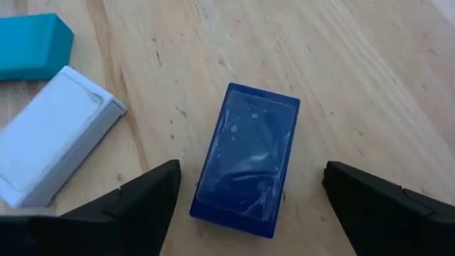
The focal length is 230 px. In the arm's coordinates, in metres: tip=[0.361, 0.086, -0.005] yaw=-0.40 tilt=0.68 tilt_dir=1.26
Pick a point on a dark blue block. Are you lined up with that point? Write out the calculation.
Dark blue block: at (248, 167)
Going straight down, the gripper lands at: (251, 167)
Offset right in the image ≈ -0.001 m
Offset up in the image ≈ -0.003 m
Image right, in the arm's axes = (cos(yaw), sin(yaw)) = (cos(-0.40), sin(-0.40)) = (0.921, -0.389)
Image up, in the arm's axes = (-sin(yaw), cos(yaw)) = (0.389, 0.921)
Move = offset right · image right + offset up · image up = -0.001 · (0.921, -0.389) + (-0.003) · (0.389, 0.921) = (-0.002, -0.002) m
Goal = tip + move = (0.361, 0.086) + (-0.002, -0.002) = (0.359, 0.084) m
Length of the move = √((-0.002)² + (-0.002)²) = 0.003 m
Lined up (within 0.02 m)? 0.003 < 0.02, so yes
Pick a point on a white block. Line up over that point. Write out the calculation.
White block: at (52, 142)
Going straight down, the gripper lands at: (251, 167)
Offset right in the image ≈ -0.090 m
Offset up in the image ≈ 0.009 m
Image right, in the arm's axes = (cos(yaw), sin(yaw)) = (cos(-0.40), sin(-0.40)) = (0.921, -0.389)
Image up, in the arm's axes = (-sin(yaw), cos(yaw)) = (0.389, 0.921)
Move = offset right · image right + offset up · image up = -0.090 · (0.921, -0.389) + 0.009 · (0.389, 0.921) = (-0.079, 0.043) m
Goal = tip + move = (0.361, 0.086) + (-0.079, 0.043) = (0.282, 0.129) m
Length of the move = √((-0.079)² + 0.043²) = 0.090 m
Lined up to begin with (within 0.02 m)? 0.090 ≥ 0.02, so no
